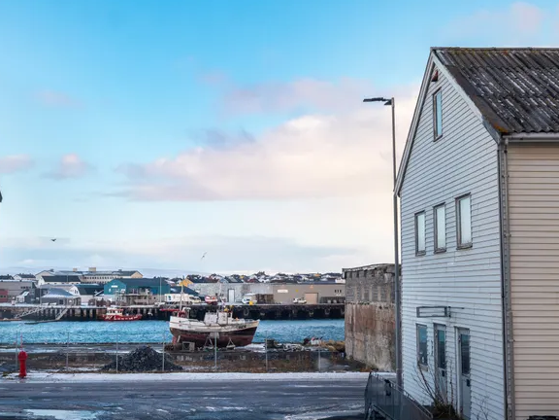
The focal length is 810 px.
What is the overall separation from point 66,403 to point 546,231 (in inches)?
780

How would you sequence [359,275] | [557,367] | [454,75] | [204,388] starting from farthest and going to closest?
[359,275]
[204,388]
[454,75]
[557,367]

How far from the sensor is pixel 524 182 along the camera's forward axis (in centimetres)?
1797

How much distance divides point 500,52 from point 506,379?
1005 centimetres

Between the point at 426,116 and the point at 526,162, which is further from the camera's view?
the point at 426,116

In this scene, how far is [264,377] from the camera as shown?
1585 inches

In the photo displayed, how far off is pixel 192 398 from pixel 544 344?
18.1m

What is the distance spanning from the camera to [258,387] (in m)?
36.6

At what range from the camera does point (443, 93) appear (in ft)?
72.8

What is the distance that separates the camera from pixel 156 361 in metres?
47.7

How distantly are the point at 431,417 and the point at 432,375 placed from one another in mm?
5087

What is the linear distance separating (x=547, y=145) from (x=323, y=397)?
59.0 ft

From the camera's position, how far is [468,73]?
843 inches

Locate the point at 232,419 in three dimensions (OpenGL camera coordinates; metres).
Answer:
(-1.57, -6.91, -26.62)

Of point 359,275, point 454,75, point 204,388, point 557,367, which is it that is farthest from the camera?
point 359,275

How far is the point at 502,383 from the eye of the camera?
17593 mm

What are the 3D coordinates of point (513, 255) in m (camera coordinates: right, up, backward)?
(4.99, -0.96, -17.77)

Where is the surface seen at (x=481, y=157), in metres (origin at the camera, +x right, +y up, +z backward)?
(4.62, 1.22, -18.99)

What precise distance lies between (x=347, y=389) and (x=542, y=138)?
67.8 feet

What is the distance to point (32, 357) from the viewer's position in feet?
167

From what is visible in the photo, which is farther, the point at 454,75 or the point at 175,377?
the point at 175,377

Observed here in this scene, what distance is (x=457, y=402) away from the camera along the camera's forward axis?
20.8 m

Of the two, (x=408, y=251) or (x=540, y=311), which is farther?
(x=408, y=251)
